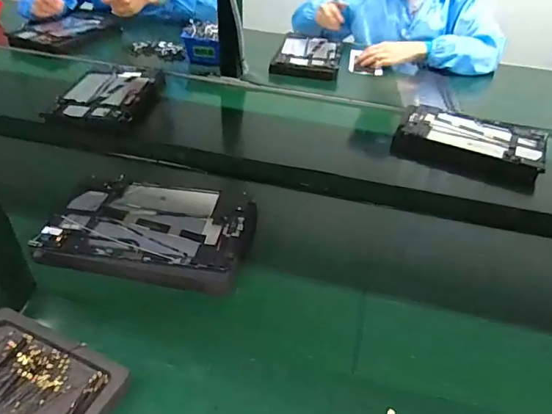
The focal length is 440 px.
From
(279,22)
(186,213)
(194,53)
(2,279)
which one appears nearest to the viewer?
(2,279)

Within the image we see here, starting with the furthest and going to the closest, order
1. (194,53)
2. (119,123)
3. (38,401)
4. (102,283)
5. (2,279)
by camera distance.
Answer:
1. (194,53)
2. (119,123)
3. (102,283)
4. (2,279)
5. (38,401)

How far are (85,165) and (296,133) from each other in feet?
1.658

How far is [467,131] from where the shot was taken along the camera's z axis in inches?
31.92

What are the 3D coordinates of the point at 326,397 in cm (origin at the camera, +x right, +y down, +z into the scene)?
(4.7, 17.7, 40.5)

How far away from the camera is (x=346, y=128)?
1.020m

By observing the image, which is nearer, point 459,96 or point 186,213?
point 186,213

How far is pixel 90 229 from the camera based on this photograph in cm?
55.0

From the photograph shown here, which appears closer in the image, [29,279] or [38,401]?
[38,401]

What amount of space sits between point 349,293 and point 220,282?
15.2cm

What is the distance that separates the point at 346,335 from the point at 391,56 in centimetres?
81.5

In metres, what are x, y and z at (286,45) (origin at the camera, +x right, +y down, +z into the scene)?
(0.028, -0.417, 1.122)

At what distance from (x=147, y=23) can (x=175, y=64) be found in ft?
0.977

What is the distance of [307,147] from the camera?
1.057 meters

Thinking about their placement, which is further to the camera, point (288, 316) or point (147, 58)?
point (147, 58)

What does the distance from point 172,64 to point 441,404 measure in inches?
36.01

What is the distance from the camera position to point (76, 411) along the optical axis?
37.1 cm

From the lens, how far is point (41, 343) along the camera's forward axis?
41.8 centimetres

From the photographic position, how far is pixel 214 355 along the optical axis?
1.433 feet

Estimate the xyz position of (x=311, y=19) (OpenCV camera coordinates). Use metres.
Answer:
(0.096, -0.501, 1.164)

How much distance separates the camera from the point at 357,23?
124.9 cm

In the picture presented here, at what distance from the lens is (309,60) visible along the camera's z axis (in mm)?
1012

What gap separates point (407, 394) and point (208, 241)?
0.279m
